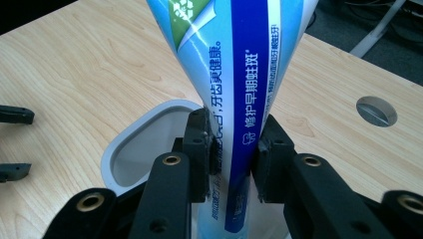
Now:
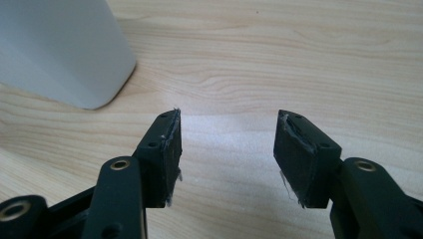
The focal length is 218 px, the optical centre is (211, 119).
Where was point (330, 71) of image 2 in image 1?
out of view
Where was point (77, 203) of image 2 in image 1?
on the gripper
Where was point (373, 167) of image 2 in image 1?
on the gripper
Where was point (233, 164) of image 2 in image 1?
out of view
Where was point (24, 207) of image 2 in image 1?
on the gripper
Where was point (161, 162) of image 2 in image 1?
on the gripper
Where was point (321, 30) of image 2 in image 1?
out of view
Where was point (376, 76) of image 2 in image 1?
out of view
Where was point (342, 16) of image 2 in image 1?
out of view
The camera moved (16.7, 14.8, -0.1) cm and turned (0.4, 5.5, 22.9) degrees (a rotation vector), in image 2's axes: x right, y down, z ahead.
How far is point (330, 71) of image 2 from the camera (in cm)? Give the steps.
Same point in image 1: out of view, so can't triangulate
Depth by eye ≈ 17.1 cm
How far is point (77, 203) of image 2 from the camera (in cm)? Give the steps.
Same point in image 1: it moves with the camera, so can't triangulate
Depth by eye ≈ 6.5 cm
